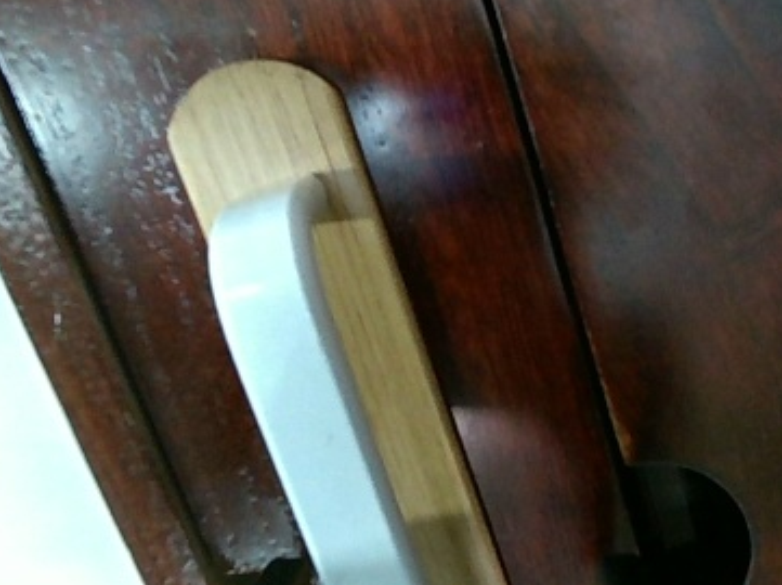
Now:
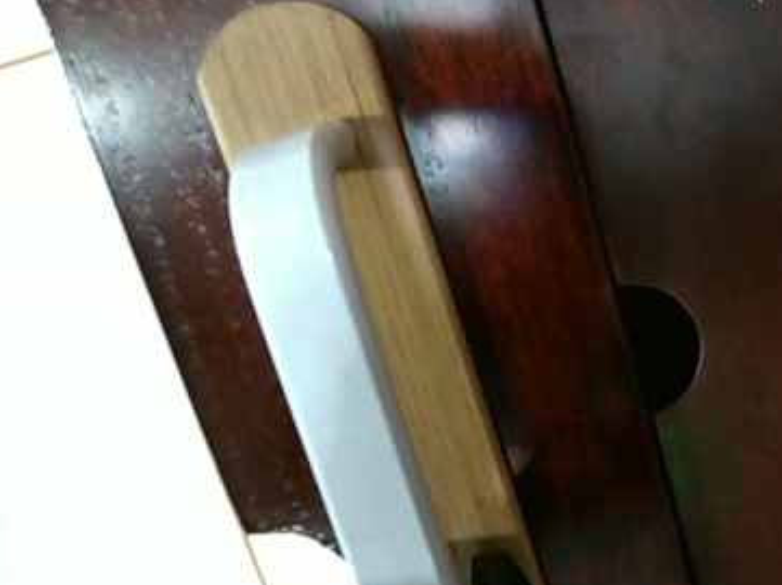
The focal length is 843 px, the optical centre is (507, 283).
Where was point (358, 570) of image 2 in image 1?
moved
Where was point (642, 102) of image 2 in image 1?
[667, 179]
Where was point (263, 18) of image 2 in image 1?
moved
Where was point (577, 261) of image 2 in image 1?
moved
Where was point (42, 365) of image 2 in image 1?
out of view
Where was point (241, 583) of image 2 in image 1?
out of view
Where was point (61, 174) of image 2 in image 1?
out of view
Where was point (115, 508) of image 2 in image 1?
out of view
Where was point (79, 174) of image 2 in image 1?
out of view
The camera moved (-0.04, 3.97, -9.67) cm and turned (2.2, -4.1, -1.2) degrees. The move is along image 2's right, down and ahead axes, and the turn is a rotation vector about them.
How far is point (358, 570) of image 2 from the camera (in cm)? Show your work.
Match in image 1: it moved, so can't triangulate
Depth: about 12.4 cm
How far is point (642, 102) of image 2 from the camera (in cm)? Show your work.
Match in image 1: (667, 179)
Lens distortion: small
Corrected for the turn = (667, 179) rotated by (-2.2, 4.1, 1.2) degrees = (732, 214)
Shift in y = 214 - 102 = 112 px
Pixels from centre = 214 - 283 = -69 px
Depth = (focal length * move down - pixels from centre * move ahead) / shift = (843 * 3.97 - (-69) * (-9.67)) / 112 = (3346.71 - 667.23) / 112 = 2679.48 / 112 = 23.9 cm
